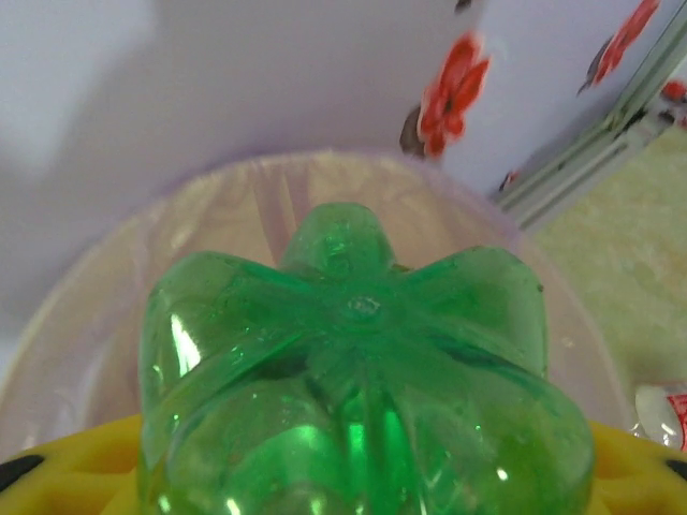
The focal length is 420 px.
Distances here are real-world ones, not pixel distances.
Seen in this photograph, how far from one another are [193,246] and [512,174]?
0.457m

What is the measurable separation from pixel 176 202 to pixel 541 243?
17.29 inches

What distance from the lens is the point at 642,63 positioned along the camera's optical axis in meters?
0.536

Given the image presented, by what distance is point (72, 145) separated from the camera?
170 millimetres

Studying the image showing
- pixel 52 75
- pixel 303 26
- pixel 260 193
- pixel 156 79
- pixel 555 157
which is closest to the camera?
pixel 52 75

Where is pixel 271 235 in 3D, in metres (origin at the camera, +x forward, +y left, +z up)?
(0.278, 0.048, 0.014)

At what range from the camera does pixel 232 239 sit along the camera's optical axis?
270 millimetres

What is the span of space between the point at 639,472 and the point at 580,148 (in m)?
0.625

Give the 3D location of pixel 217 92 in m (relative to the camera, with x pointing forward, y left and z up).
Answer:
(0.192, 0.058, 0.075)

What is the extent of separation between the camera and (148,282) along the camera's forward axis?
0.221 meters

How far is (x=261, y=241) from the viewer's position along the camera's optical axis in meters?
0.281

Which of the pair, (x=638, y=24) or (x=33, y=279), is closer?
(x=33, y=279)

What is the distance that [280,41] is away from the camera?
0.631 feet

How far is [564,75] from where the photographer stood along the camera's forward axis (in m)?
0.418

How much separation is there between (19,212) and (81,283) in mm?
44

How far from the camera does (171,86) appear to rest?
176mm

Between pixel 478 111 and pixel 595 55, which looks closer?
pixel 478 111

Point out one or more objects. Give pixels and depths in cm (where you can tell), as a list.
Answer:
- bin [108, 279]: 21.2 cm
- green plastic bottle [360, 355]
